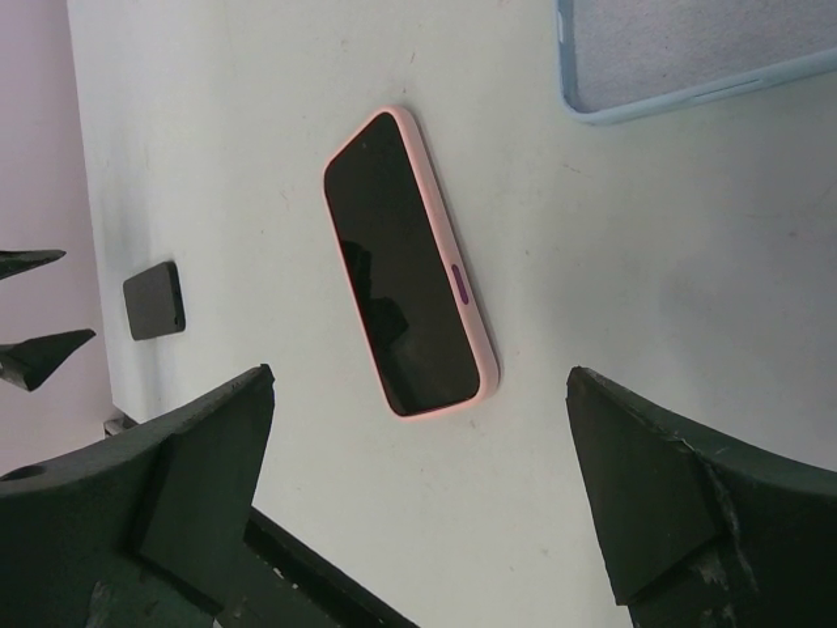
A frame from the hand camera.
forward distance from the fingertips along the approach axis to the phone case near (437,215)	10.3 cm
